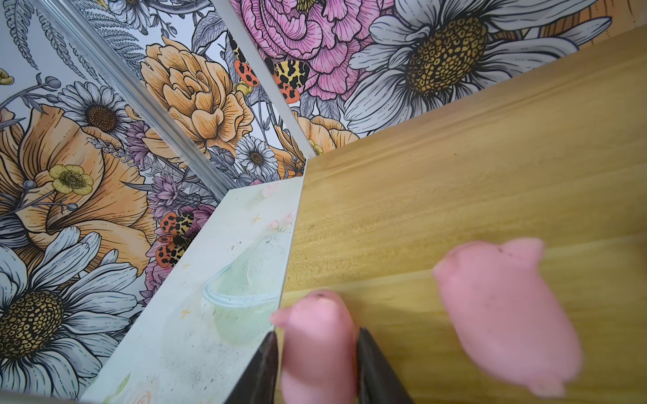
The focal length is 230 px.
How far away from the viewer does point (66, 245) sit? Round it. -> roughly 45 centimetres
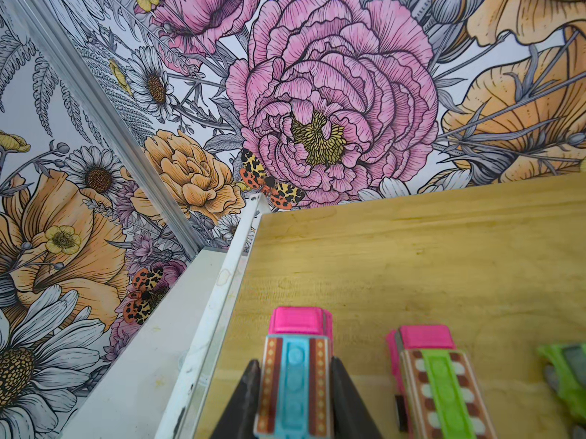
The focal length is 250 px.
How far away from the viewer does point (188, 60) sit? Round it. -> roughly 44 centimetres
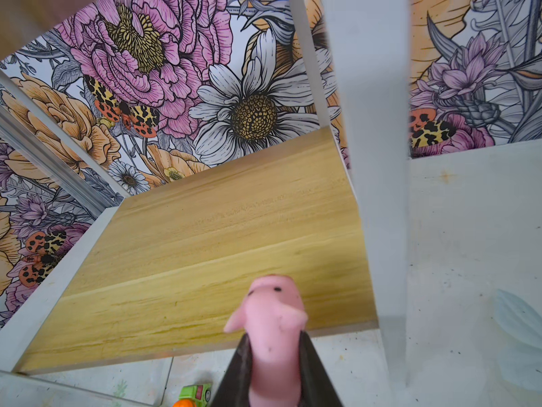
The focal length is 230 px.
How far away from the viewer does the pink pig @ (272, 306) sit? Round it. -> roughly 8 centimetres
